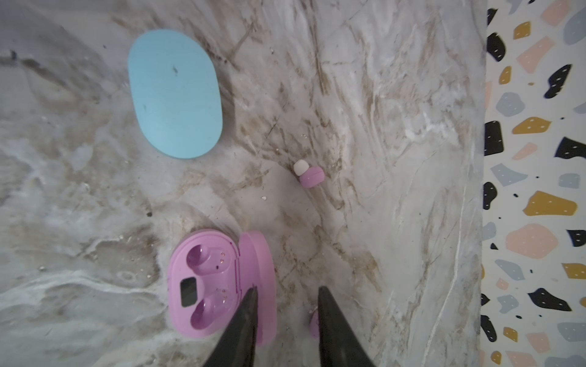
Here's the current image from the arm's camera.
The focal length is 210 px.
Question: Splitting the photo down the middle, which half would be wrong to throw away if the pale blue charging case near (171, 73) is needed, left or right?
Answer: Left

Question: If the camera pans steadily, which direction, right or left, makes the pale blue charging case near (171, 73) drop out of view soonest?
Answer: Right

